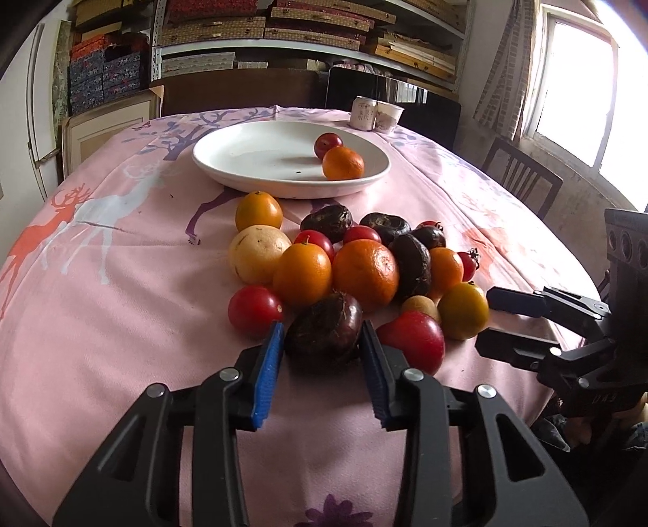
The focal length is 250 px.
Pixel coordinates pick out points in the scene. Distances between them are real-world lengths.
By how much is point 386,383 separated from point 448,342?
0.093m

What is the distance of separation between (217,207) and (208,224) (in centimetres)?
2.8

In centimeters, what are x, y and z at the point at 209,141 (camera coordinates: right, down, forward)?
(-15.4, -17.5, 29.0)

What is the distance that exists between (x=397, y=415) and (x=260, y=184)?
0.663 feet

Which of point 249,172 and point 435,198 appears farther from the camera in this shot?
point 435,198

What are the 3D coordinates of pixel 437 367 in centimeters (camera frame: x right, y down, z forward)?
(5.9, 5.1, 10.9)

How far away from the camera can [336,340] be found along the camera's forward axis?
10.5cm

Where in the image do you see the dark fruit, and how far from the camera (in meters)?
(324, 326), 0.109 meters

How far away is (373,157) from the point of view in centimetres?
32.6

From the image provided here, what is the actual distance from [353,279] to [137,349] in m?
0.134

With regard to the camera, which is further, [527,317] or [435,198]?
[435,198]

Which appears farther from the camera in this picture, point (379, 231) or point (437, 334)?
point (379, 231)

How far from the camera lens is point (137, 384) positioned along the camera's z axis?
0.094 meters

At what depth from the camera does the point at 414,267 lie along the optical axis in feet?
0.495

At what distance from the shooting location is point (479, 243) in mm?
247

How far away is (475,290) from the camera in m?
0.135

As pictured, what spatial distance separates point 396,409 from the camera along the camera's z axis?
6.4 centimetres

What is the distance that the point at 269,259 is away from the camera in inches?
5.78
